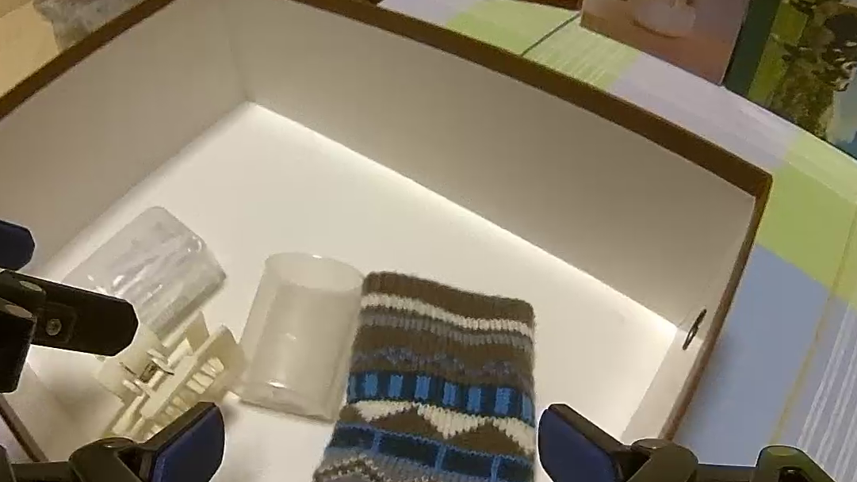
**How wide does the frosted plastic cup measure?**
Around 54 millimetres.

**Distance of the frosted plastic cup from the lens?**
Around 282 millimetres.

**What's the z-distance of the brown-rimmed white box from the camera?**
Around 262 millimetres.

